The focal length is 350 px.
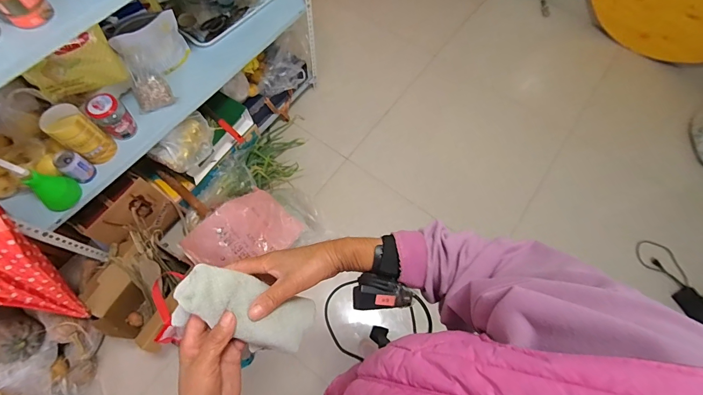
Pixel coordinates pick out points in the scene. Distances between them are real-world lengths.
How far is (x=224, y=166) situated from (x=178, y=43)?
0.451m

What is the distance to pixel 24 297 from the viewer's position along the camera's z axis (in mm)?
882

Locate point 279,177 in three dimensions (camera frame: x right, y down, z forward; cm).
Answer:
(-32.3, -8.8, 158.4)

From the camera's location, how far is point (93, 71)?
3.305ft

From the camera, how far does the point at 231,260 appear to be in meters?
1.267

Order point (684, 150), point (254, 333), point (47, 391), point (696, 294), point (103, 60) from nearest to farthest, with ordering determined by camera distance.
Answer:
1. point (254, 333)
2. point (103, 60)
3. point (47, 391)
4. point (696, 294)
5. point (684, 150)

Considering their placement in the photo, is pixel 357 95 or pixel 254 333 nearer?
pixel 254 333

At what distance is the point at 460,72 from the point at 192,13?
129.1 cm

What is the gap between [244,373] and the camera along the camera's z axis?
1.170 m

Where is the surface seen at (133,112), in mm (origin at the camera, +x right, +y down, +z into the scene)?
(-693, -270, 1121)

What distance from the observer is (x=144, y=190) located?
1.208m

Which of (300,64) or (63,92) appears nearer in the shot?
(63,92)

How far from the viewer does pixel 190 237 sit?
1.264 meters

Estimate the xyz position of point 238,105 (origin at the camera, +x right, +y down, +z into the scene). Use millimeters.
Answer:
(-438, -357, 1367)

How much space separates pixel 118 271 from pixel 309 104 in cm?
107.9

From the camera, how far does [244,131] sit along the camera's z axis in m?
1.450

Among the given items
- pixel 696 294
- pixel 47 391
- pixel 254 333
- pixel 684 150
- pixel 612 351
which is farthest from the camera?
pixel 684 150

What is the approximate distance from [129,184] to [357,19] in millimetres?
1418

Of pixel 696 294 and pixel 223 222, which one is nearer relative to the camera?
pixel 223 222

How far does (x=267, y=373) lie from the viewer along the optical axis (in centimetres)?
120.8

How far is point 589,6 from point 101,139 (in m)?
2.424

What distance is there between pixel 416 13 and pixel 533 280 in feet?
6.483

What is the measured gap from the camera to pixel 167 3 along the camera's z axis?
1.231 m
